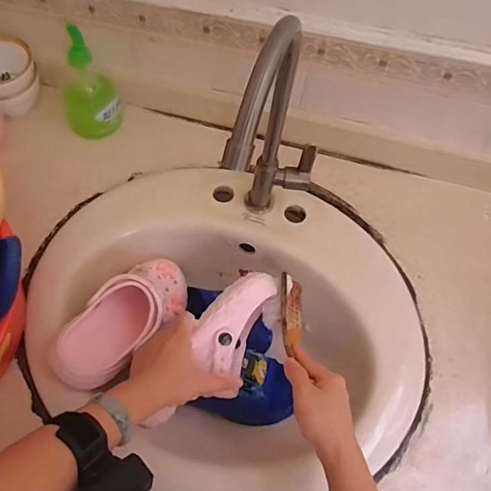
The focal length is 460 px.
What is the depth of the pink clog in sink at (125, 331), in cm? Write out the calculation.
Opposite edges: (59, 379), (176, 264)
True span ≈ 20.9 cm
Span in the image = √((176 − 59)² + (379 − 264)²) = 164 px
Distance = focal length × true span ÷ span in the image = 460 × 20.9 ÷ 164 = 58.6 cm
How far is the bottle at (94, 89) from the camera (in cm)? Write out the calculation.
Opposite edges: (70, 22), (99, 139)
True span ≈ 17.0 cm
Span in the image = √((99 − 70)² + (139 − 22)²) = 121 px
Distance = focal length × true span ÷ span in the image = 460 × 17.0 ÷ 121 = 64.6 cm
